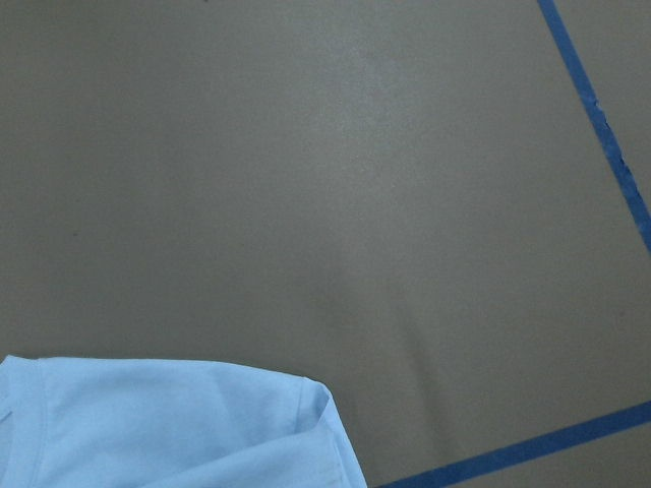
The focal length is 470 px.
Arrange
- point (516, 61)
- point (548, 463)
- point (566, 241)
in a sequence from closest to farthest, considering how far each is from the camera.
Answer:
1. point (548, 463)
2. point (566, 241)
3. point (516, 61)

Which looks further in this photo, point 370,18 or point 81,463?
point 370,18

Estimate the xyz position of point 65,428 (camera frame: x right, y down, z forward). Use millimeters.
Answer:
(-143, 102, 257)

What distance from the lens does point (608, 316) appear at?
0.263 metres

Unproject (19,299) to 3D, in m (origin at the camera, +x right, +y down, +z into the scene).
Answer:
(-0.180, 0.033, 0.275)

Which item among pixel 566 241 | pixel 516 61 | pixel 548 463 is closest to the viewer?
pixel 548 463

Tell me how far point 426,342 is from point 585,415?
9.1 cm

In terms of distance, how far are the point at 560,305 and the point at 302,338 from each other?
0.147m

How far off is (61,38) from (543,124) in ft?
1.045

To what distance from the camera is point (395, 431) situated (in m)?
0.252

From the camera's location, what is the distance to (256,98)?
0.983 feet

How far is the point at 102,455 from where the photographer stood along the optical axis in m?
0.253

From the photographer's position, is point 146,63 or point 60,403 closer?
point 60,403

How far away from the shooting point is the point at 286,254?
0.276 meters

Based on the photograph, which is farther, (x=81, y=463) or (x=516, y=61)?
(x=516, y=61)

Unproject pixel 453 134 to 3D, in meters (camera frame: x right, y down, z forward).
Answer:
(0.078, -0.066, 0.290)

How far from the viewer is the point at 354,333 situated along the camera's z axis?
0.265 metres

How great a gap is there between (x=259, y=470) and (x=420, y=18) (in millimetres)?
291

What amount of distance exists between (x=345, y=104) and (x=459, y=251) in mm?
116

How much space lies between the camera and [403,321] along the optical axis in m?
0.265

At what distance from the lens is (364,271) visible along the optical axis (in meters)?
0.272

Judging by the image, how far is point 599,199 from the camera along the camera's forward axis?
278 mm

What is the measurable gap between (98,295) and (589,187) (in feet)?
0.972
